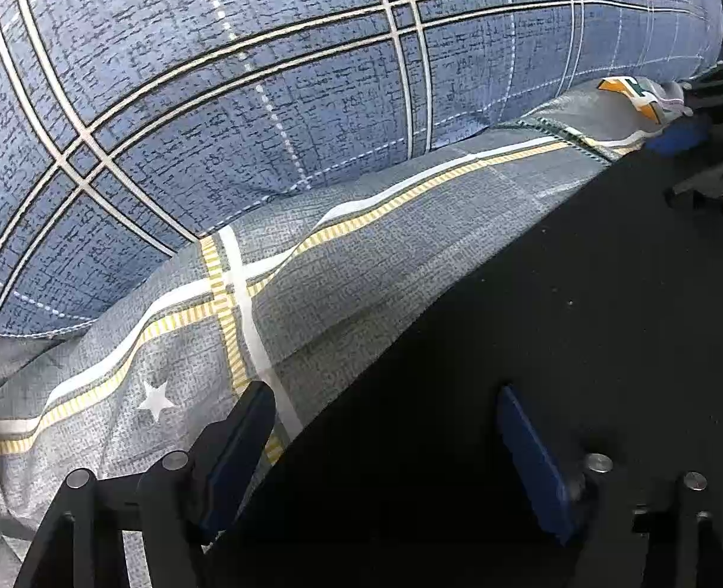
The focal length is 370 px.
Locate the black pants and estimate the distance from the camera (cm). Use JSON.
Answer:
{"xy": [508, 327], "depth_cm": 12.6}

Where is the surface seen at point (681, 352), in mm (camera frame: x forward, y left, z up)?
(110, -135, -24)

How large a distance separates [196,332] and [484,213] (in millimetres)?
144

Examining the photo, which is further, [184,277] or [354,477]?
[184,277]

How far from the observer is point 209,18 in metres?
0.108

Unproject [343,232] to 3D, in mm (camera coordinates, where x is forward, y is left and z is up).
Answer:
(173, 9, 29)

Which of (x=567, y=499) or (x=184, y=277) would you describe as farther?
(x=184, y=277)

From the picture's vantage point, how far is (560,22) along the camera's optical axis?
0.596 ft

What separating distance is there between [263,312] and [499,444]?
105mm

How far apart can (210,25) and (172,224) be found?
9.5cm

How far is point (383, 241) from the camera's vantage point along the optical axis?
6.56 inches

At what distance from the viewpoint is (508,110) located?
0.748ft

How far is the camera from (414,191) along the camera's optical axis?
0.188m

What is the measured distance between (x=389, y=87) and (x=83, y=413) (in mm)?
221

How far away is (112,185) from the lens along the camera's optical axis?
12.9cm

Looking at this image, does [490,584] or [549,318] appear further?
[549,318]

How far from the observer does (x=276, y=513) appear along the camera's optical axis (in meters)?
0.100

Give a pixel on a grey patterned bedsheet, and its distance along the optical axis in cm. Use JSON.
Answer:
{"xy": [329, 255], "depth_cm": 16.5}

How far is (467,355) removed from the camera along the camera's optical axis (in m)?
0.122

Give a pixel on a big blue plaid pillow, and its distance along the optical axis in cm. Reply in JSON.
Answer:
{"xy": [269, 59], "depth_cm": 13.2}
